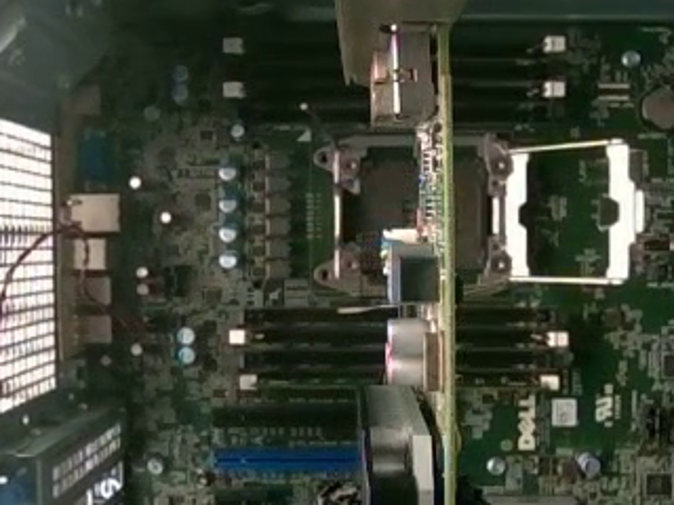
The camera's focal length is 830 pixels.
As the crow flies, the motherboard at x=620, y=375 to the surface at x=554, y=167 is one hundred five millimetres.
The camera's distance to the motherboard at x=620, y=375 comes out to three hundred ninety-one millimetres.
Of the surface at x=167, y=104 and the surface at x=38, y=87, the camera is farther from the surface at x=167, y=104.
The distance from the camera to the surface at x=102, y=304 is three hundred eighty-two millimetres.
